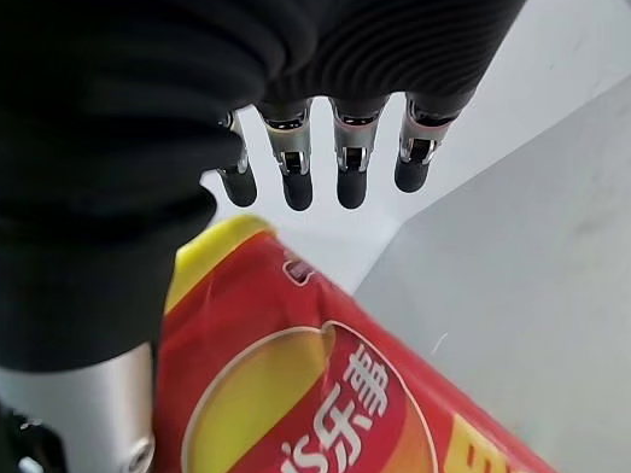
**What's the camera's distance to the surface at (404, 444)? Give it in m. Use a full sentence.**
The z-distance from the camera to the surface at (404, 444) is 0.090 m.

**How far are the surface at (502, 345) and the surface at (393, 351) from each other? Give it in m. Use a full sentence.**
The straight-line distance between the surface at (502, 345) and the surface at (393, 351) is 0.272 m.

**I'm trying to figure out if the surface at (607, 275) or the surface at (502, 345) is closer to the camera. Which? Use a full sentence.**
Of the surface at (607, 275) and the surface at (502, 345), the shallower in depth is the surface at (607, 275).

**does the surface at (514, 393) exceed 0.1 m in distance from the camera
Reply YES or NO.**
YES

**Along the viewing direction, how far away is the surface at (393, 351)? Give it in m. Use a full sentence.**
Seen from the camera, the surface at (393, 351) lies at a depth of 0.097 m.

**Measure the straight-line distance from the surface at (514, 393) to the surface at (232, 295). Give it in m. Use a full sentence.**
In the real scene, the surface at (514, 393) and the surface at (232, 295) are separated by 0.262 m, point to point.

